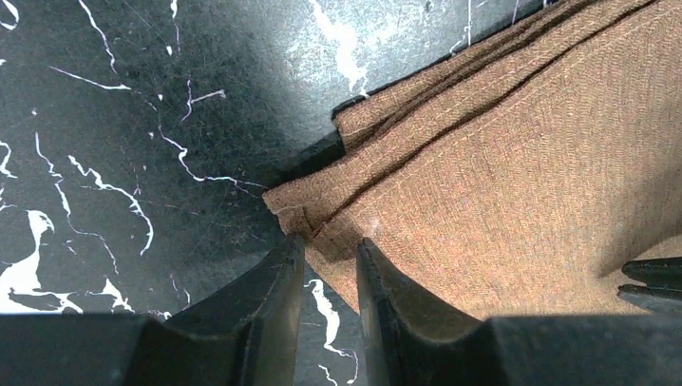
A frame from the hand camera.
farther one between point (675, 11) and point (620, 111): point (620, 111)
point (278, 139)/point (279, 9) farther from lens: point (278, 139)
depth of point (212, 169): 12 centimeters
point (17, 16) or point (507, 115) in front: point (17, 16)
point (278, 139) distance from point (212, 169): 2 centimeters
